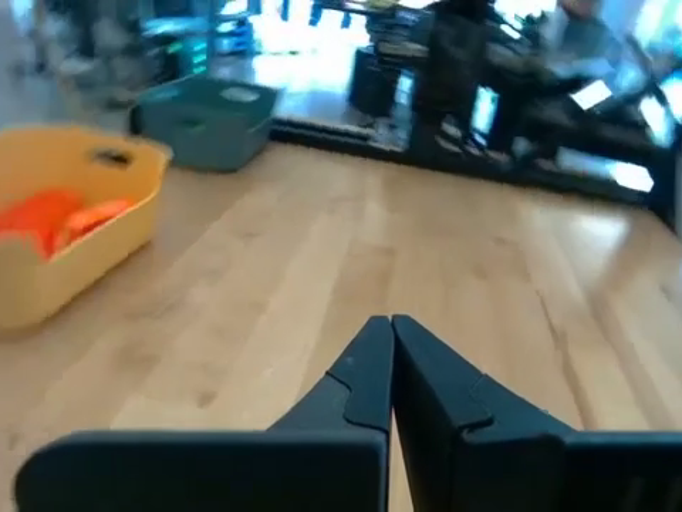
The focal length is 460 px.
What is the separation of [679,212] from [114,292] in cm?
69.7

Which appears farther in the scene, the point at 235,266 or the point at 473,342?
the point at 235,266

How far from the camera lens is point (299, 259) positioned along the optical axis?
0.43 metres

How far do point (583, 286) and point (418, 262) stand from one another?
168 mm

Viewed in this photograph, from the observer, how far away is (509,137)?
0.92 meters

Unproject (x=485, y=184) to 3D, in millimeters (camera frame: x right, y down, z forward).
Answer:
(216, -107, 686)

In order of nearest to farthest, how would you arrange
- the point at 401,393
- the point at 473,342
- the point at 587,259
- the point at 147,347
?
the point at 401,393 < the point at 147,347 < the point at 473,342 < the point at 587,259

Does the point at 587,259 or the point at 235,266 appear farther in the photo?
the point at 587,259

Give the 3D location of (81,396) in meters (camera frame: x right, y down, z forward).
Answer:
(-0.147, 0.080, 0.261)

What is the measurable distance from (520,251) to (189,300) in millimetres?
354

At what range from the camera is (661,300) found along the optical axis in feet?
1.49

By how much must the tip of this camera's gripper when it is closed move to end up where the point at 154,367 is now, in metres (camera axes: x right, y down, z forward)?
(-0.129, 0.050, 0.179)

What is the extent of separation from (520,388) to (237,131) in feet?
1.41

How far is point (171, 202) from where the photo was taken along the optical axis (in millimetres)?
499

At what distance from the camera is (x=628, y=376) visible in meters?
0.34

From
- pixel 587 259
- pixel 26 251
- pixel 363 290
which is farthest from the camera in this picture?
pixel 587 259

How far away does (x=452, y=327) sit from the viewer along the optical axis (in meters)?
0.37

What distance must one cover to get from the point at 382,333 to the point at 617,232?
2.005ft

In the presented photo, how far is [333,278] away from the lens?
1.352 ft

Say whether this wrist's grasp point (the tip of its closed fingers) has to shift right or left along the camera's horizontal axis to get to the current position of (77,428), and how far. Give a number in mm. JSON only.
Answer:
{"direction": "left", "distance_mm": 151}

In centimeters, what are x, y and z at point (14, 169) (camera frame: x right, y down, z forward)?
(-28.8, -7.6, 40.7)

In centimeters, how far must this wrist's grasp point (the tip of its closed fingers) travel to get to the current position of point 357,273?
31.3

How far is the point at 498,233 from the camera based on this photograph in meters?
0.54

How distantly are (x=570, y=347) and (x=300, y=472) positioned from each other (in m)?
0.38

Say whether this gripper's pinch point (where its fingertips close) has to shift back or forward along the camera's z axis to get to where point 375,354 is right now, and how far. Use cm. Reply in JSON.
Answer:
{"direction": "back", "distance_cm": 2.8}

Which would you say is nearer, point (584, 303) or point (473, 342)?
point (473, 342)

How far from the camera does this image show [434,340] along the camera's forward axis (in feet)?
0.29
